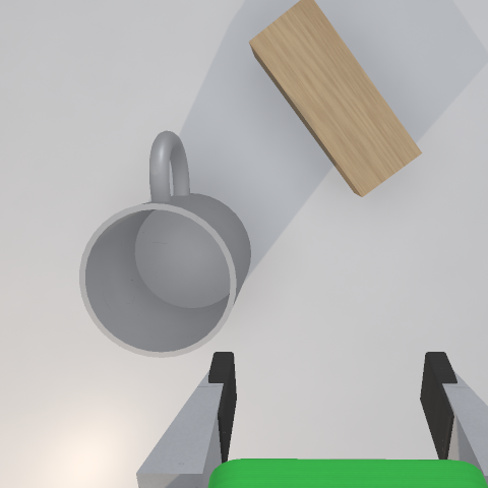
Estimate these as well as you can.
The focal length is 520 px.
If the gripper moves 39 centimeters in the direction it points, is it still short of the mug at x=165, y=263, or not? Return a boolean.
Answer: false
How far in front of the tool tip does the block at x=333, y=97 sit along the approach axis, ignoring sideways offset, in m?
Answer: 0.153 meters
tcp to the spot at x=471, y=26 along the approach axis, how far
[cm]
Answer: 20.5 centimeters
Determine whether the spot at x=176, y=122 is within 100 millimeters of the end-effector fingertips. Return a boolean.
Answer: false
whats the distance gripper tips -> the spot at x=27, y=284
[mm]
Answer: 256 millimeters
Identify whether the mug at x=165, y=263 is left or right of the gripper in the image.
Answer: left
